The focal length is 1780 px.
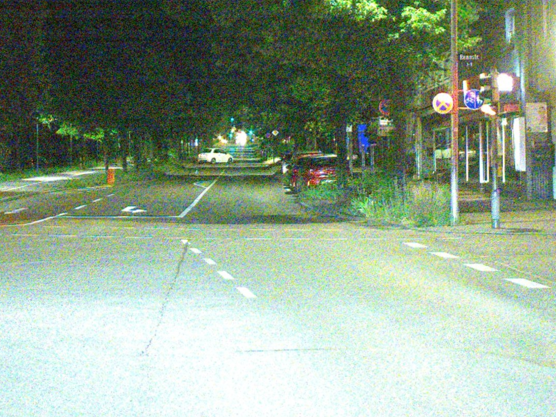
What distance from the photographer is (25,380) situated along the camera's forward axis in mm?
11773

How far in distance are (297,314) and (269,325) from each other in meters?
1.04

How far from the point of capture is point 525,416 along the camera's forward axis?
10523 millimetres

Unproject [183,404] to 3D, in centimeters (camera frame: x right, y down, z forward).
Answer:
(-56, 116, 1062)

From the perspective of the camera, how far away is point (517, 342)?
1473cm

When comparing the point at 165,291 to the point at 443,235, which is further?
the point at 443,235

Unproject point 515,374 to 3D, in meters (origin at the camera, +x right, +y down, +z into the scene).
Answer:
(1.64, 1.14, 12.44)

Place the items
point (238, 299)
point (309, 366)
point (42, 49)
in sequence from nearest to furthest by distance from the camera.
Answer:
point (309, 366)
point (238, 299)
point (42, 49)

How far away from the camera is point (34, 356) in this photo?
42.9ft

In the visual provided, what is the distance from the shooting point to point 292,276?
73.1ft

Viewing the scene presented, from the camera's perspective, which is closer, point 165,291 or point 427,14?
point 165,291

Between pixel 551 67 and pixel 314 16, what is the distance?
13.2m

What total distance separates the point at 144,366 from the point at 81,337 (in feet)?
6.71

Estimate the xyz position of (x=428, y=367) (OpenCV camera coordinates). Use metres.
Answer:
(1.07, 1.13, 12.80)

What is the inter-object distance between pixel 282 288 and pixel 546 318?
4373mm

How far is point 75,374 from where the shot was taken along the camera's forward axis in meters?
12.2

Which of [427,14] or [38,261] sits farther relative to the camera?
[427,14]

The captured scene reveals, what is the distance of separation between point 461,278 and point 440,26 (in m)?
17.7

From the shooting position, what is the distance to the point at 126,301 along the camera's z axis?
18.3 m

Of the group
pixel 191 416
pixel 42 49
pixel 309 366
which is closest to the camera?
pixel 191 416

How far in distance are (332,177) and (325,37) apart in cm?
2203

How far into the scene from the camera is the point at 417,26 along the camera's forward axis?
130 feet

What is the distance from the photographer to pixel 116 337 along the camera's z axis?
14.5m
